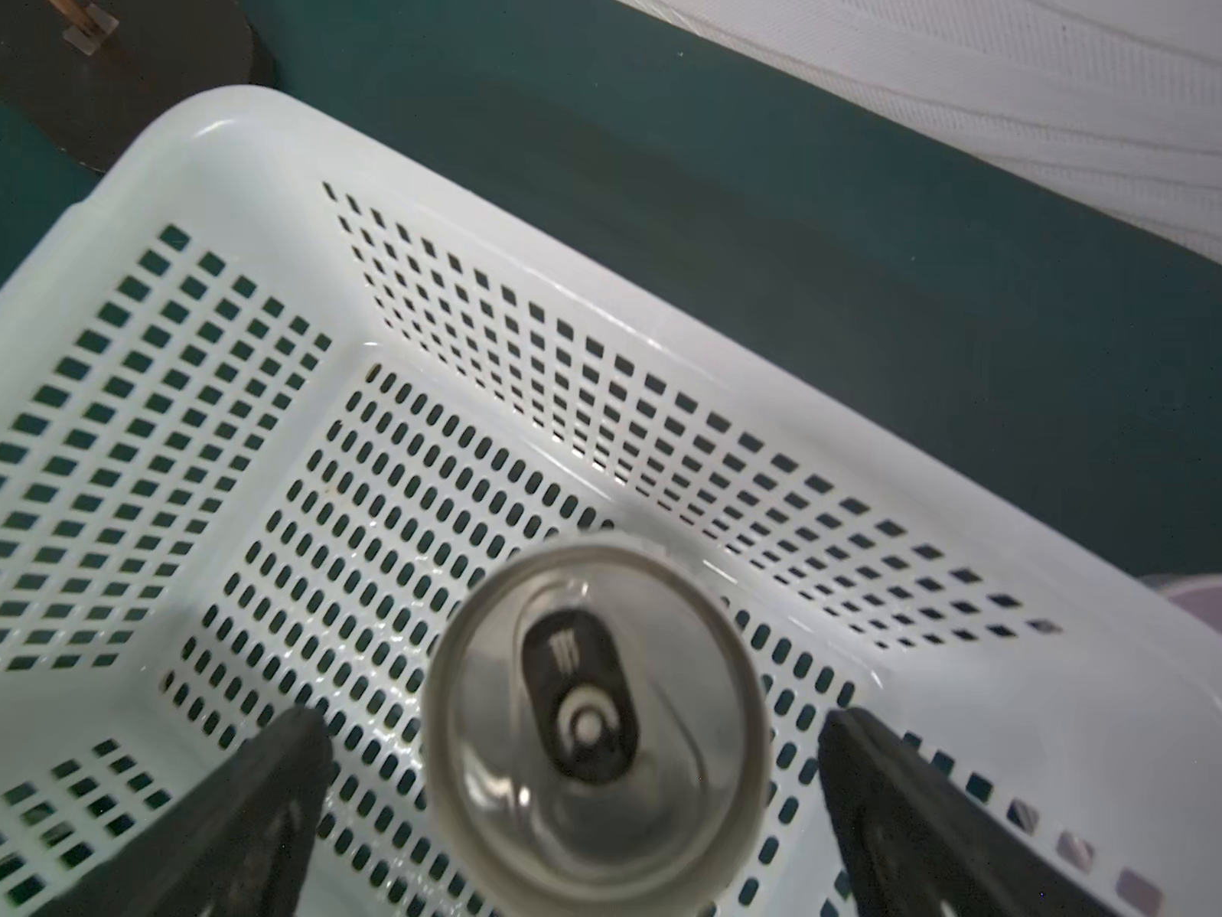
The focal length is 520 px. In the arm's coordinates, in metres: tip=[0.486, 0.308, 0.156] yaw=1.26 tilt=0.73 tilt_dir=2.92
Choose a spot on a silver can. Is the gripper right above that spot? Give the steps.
Silver can: at (597, 717)
Spot straight below the gripper: (565, 741)
Offset right in the image ≈ 0.006 m
Offset up in the image ≈ 0.007 m
Image right, in the arm's axes = (cos(yaw), sin(yaw)) = (cos(1.26), sin(1.26)) = (0.306, 0.952)
Image up, in the arm's axes = (-sin(yaw), cos(yaw)) = (-0.952, 0.306)
Move = offset right × image right + offset up × image up = 0.006 × (0.306, 0.952) + 0.007 × (-0.952, 0.306) = (-0.005, 0.008) m
Target = tip + move = (0.486, 0.308) + (-0.005, 0.008) = (0.481, 0.316) m
Distance to move = √((-0.005)² + 0.008²) = 0.009 m
Lined up (within 0.02 m)? 0.009 < 0.02, so yes
